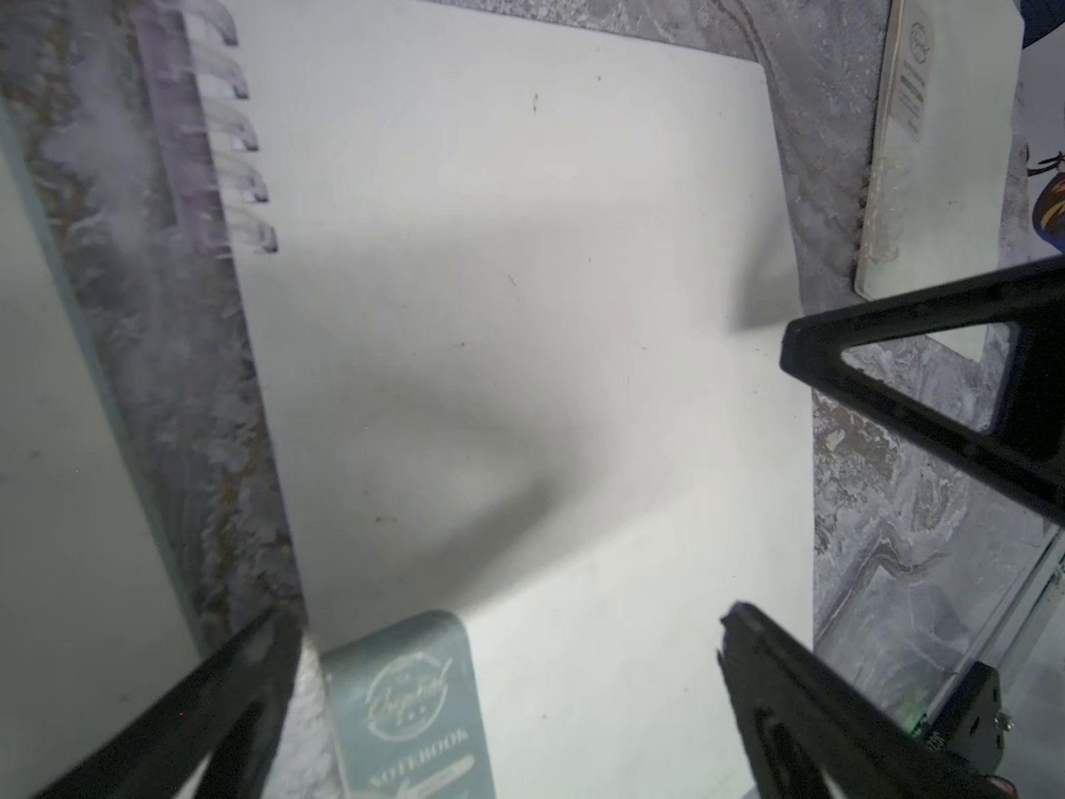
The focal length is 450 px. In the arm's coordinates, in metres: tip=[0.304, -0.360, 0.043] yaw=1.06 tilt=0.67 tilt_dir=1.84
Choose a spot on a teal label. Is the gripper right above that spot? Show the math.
Teal label: at (397, 678)
Spot straight below the gripper: (460, 574)
Offset right in the image ≈ -0.017 m
Offset up in the image ≈ -0.022 m
Image right, in the arm's axes = (cos(yaw), sin(yaw)) = (cos(1.06), sin(1.06)) = (0.489, 0.872)
Image up, in the arm's axes = (-sin(yaw), cos(yaw)) = (-0.872, 0.489)
Move = offset right × image right + offset up × image up = -0.017 × (0.489, 0.872) + (-0.022) × (-0.872, 0.489) = (0.011, -0.026) m
Goal = tip + move = (0.304, -0.360) + (0.011, -0.026) = (0.315, -0.386) m
Distance to move = √(0.011² + (-0.026)²) = 0.028 m
Lined up (within 0.02 m)? 0.028 ≥ 0.02, so no
